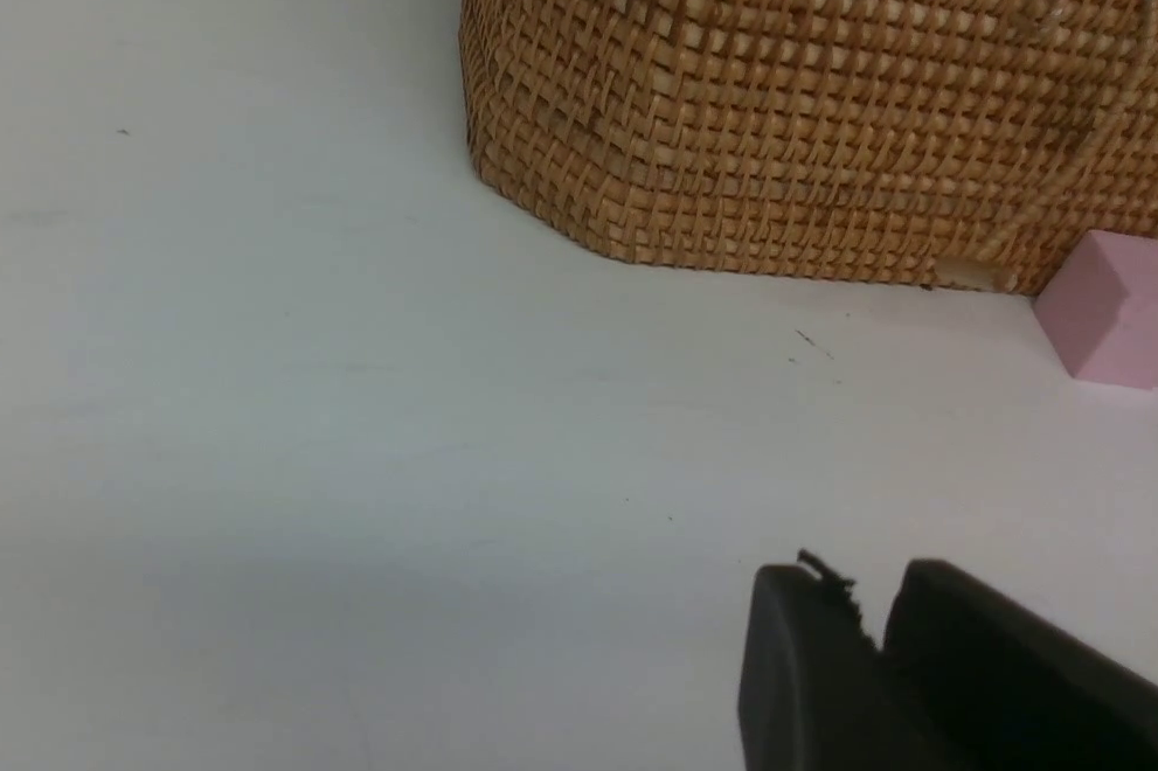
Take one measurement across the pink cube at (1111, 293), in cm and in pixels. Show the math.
Actual size ≈ 4.7 cm
Edge pixels: (1111, 234), (1111, 383)
Apparent size = 383 - 234 = 149 px
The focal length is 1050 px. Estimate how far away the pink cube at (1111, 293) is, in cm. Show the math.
Distance = focal length · actual size / apparent size = 1050 · 4.7 / 149 = 33.1 cm
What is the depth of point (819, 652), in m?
0.094
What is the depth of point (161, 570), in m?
0.229
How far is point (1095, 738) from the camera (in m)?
0.084
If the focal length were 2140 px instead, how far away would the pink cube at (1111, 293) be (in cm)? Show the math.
Distance = focal length · actual size / apparent size = 2140 · 4.7 / 149 = 67.5 cm
